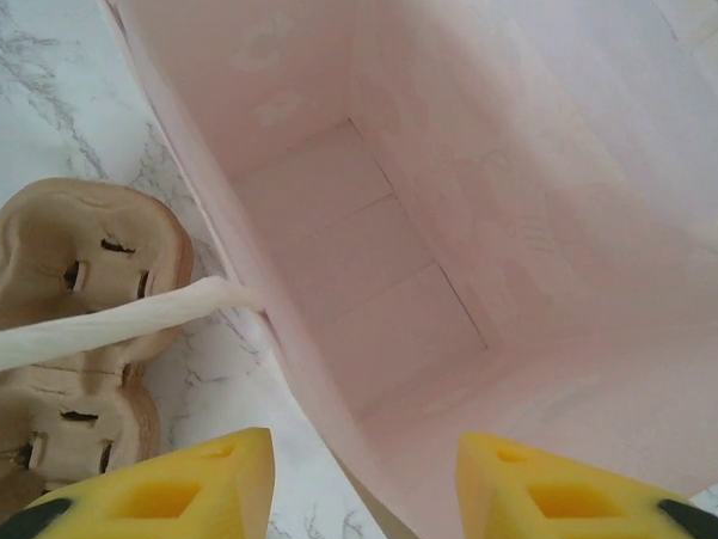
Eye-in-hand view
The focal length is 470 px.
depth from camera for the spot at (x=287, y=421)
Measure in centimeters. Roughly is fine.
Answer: 33cm
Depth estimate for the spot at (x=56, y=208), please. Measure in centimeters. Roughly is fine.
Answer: 28cm
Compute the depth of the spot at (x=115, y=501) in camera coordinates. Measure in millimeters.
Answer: 65mm
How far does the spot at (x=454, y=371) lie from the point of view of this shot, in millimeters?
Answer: 341mm
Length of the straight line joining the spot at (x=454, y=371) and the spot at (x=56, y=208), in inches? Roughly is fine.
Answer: 11in
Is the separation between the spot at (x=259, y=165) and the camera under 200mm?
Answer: no
